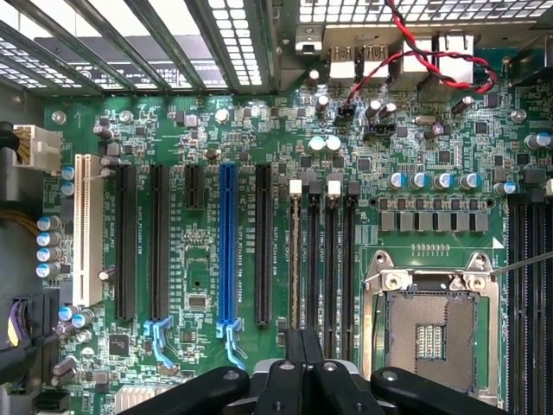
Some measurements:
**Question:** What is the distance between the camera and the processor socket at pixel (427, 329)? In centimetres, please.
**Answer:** Looks like 19cm.

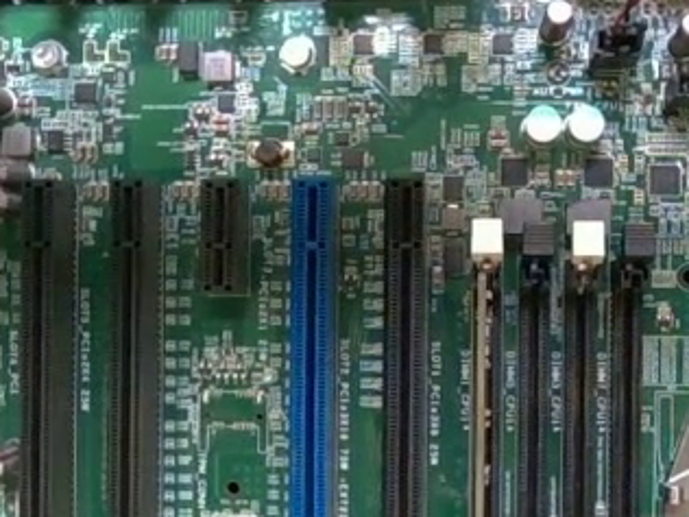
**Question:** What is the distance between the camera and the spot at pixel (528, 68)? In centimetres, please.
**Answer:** Looks like 19cm.

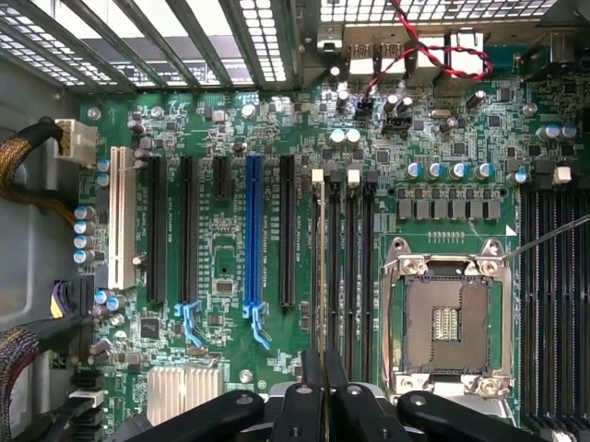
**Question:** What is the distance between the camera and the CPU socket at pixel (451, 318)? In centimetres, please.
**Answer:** Looks like 22cm.

